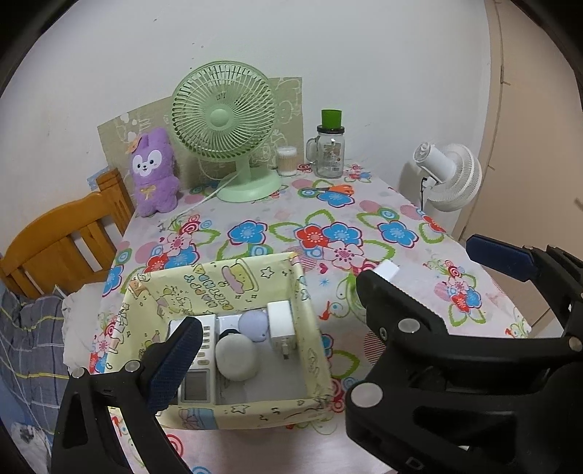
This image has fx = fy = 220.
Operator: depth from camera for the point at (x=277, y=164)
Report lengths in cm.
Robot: 58.9 centimetres.
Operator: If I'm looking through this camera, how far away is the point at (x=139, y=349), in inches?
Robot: 7.1 inches.
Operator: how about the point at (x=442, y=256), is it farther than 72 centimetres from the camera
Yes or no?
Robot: No.
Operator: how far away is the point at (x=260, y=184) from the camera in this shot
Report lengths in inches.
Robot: 20.5 inches.
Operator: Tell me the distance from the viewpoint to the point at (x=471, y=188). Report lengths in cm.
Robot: 56.8 centimetres.
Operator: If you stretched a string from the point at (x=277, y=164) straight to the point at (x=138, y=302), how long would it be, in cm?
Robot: 50.8 centimetres.
